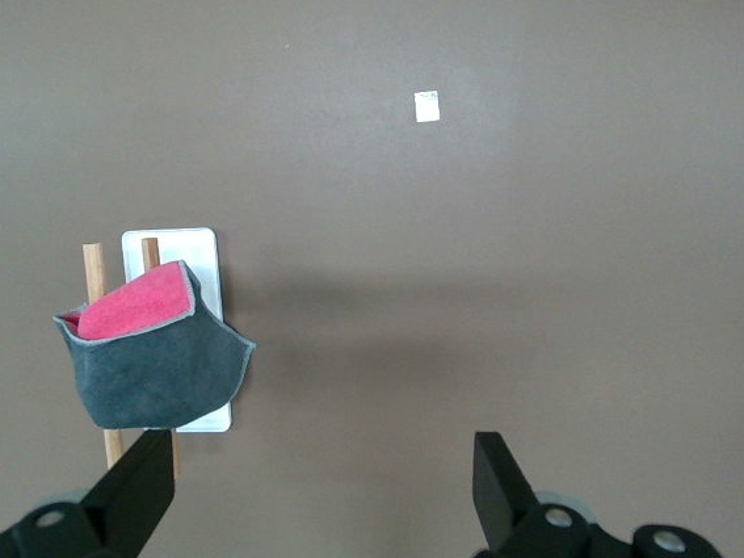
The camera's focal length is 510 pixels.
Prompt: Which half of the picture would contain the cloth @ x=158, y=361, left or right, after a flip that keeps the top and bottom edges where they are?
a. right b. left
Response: a

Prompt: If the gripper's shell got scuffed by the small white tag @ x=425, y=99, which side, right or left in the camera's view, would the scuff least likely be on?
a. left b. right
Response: a

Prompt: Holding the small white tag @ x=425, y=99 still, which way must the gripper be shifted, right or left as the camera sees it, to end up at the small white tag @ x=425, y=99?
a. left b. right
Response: b

